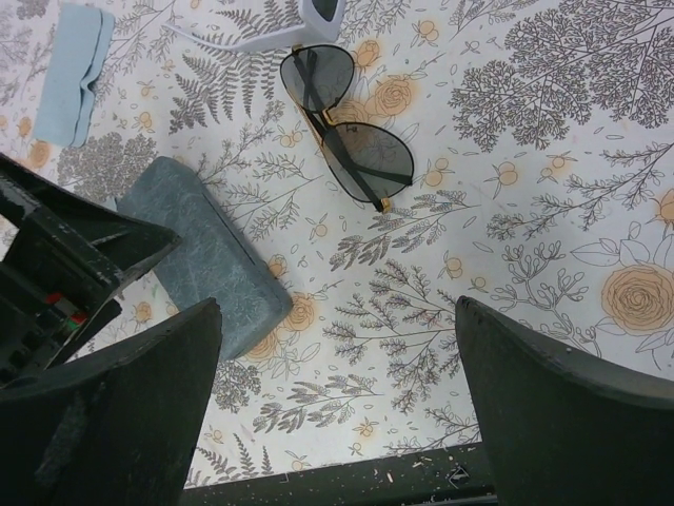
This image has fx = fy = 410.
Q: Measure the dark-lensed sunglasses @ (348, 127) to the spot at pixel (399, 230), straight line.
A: 8.3 cm.
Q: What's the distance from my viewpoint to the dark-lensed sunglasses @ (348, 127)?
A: 29.4 cm.
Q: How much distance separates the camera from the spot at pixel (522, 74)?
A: 26.5 cm.
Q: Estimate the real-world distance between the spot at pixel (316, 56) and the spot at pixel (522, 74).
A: 14.7 cm.
